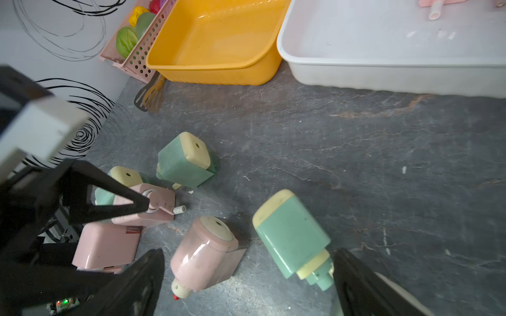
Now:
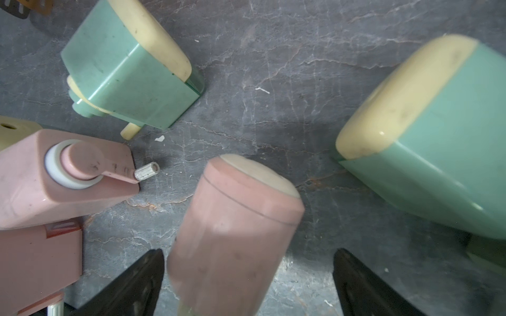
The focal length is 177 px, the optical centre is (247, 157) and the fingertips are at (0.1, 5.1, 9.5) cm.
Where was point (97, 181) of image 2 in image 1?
[156, 210]
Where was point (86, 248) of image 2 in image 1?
[139, 246]
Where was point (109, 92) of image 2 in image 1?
[171, 174]
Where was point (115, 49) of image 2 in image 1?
[177, 159]
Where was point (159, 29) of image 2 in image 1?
[197, 150]
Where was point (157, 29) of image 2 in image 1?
[195, 151]
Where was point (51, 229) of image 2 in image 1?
[128, 229]
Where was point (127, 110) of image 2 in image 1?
[176, 180]
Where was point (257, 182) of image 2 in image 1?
[212, 234]
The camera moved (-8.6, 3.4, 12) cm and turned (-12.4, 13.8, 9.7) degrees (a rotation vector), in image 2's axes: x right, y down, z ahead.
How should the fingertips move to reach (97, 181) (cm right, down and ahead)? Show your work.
Same point in image 1: (156, 210)
Lens distortion: small, but non-square pixels can throw off triangulation
Depth ≈ 14.1 cm
Right of the camera = (x - centre x) * depth / focal length = (97 - 247) * 14.1 / 177 = -11.9 cm
Down from the camera = (y - centre y) * depth / focal length = (181 - 157) * 14.1 / 177 = 1.9 cm
Offset = (right, down, depth) - fingertips = (-11.9, 1.9, 14.1) - (0.1, 5.1, 9.5) = (-12.0, -3.2, 4.6) cm
Would closing now pinch that exact spot? no
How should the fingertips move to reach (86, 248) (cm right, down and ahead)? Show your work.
Same point in image 1: (139, 246)
Lens distortion: small, but non-square pixels can throw off triangulation
Depth ≈ 19.9 cm
Right of the camera ≈ -18.2 cm
Down from the camera ≈ 9.7 cm
Offset = (right, down, depth) - fingertips = (-18.2, 9.7, 19.9) - (0.1, 5.1, 9.5) = (-18.3, 4.6, 10.4) cm
Would closing now pinch that exact spot? no
